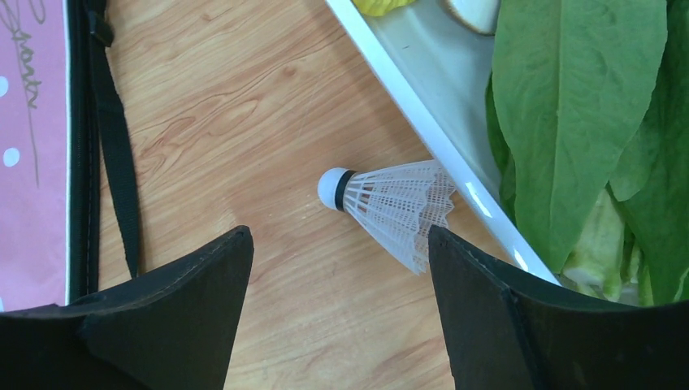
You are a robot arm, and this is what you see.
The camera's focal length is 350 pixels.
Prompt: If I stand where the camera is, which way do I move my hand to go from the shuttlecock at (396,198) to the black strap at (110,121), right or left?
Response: Left.

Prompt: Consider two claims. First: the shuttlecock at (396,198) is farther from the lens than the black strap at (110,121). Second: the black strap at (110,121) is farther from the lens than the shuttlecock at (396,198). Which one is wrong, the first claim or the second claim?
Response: The first claim.

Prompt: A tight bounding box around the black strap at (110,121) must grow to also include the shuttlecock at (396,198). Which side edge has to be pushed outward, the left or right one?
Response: Right.

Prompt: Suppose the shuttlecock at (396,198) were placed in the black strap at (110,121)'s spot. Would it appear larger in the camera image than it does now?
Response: No.

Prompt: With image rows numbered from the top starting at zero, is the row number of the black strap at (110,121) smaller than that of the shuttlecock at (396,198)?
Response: Yes.

